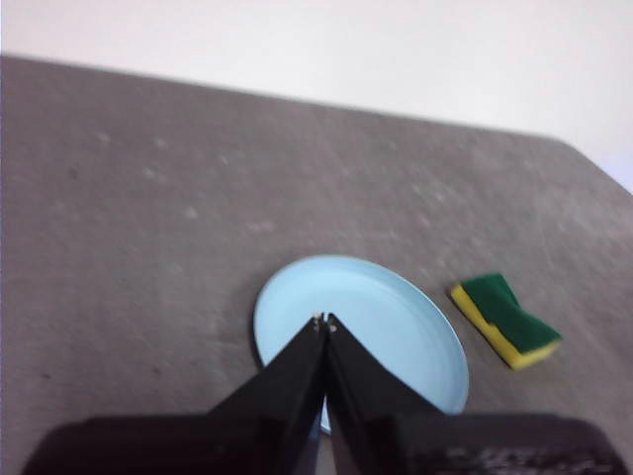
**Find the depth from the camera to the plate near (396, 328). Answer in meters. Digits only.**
0.446

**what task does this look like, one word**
Cleaning

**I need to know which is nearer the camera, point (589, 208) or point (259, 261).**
point (259, 261)

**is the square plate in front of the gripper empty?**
The plate is round, not square, and the part of it in view is empty.

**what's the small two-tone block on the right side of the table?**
It looks like a kitchen scrubbing sponge.

